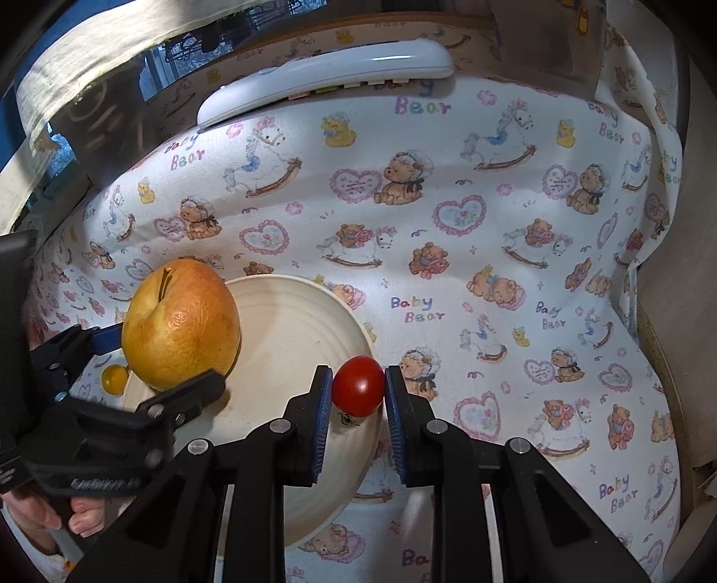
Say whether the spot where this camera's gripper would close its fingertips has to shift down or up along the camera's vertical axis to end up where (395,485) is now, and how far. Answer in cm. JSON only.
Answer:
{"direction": "down", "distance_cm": 5.9}

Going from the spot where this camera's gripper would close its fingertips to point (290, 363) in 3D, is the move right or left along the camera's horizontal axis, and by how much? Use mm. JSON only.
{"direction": "left", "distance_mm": 46}

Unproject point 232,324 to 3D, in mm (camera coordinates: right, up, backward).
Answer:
(-76, -13, -154)

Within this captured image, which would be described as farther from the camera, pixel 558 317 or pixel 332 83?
pixel 558 317

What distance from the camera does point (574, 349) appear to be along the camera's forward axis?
0.580ft

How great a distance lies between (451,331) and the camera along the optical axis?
17.6 centimetres

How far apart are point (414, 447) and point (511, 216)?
155 millimetres

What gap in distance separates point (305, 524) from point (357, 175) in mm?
180

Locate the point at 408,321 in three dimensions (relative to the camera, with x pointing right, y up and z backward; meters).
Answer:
(0.034, -0.013, -0.188)

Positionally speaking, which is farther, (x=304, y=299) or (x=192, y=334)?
(x=304, y=299)

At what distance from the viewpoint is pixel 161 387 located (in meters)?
0.129

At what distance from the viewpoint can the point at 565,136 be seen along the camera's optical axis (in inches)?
4.08

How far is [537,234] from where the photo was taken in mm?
158

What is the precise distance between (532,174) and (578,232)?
62mm

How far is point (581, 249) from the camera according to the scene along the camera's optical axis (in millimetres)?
153

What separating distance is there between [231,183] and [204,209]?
30mm

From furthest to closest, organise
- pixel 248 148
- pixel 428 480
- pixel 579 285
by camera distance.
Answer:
pixel 579 285 → pixel 248 148 → pixel 428 480

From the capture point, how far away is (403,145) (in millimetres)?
122

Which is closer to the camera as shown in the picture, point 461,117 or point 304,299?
point 461,117

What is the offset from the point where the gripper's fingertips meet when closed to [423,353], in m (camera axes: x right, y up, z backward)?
(0.040, 0.004, -0.041)

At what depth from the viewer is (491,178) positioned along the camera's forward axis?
136 mm

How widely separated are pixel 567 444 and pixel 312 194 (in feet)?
0.711

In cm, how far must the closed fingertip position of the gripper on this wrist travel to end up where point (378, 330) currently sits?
6.2

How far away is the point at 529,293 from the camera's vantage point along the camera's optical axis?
0.191 m

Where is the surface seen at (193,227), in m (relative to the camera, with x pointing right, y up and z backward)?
(-0.114, 0.052, -0.160)

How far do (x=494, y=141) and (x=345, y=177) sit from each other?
0.085m

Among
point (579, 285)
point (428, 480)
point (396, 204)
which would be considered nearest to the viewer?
point (428, 480)
